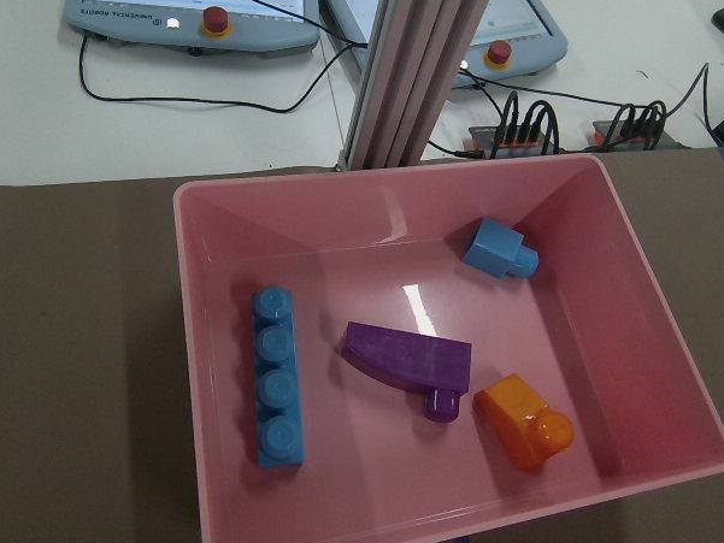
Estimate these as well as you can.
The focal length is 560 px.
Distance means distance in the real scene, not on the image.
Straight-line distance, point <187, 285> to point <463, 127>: nineteen inches.
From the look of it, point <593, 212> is eighteen inches from the camera.
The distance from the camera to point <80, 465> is fifteen inches.
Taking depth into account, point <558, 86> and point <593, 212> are sixteen inches apart.
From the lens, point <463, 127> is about twenty-eight inches away.
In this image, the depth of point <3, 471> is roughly fourteen inches.
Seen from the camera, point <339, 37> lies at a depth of twenty-nine inches.
